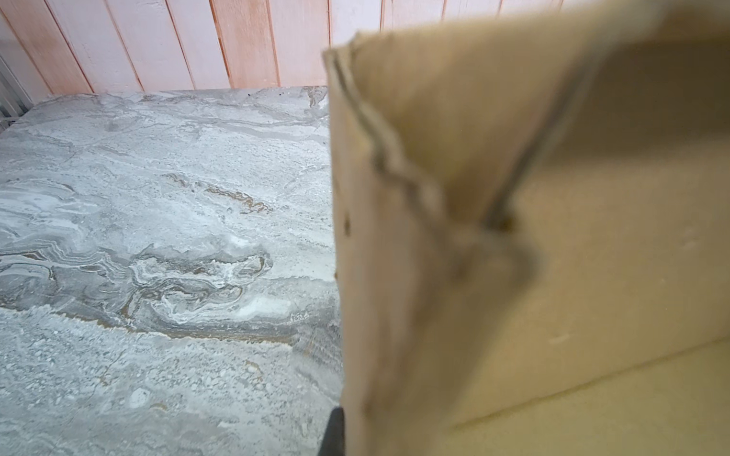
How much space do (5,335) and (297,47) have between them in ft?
1.272

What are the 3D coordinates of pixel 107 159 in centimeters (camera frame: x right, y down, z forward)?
(-26.5, -6.6, 32.4)

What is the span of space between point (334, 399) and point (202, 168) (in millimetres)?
247

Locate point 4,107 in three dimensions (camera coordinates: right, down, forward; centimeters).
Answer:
(-46.5, -14.5, 40.1)

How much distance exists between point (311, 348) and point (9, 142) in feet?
1.369

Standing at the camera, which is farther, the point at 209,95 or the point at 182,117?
the point at 209,95

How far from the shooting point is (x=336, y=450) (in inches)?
2.87

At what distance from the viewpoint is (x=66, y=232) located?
254mm

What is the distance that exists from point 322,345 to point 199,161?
232 millimetres

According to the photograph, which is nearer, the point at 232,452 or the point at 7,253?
the point at 232,452

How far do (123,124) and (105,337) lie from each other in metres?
0.277

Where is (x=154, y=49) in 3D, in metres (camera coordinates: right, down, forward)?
(-0.269, -0.212, 0.407)

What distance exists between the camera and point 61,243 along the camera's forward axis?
0.246 m

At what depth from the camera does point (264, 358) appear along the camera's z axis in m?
0.190

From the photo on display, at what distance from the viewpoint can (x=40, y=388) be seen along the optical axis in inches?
6.82

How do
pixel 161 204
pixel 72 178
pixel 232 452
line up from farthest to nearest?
1. pixel 72 178
2. pixel 161 204
3. pixel 232 452

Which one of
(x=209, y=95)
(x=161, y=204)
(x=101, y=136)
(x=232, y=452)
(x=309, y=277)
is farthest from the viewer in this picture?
(x=209, y=95)

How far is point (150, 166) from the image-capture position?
0.315m

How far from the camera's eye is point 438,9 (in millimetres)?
408

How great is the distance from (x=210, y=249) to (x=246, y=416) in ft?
0.409

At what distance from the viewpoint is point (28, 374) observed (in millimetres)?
178

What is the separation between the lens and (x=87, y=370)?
18.1 centimetres

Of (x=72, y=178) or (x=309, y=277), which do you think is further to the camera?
(x=72, y=178)
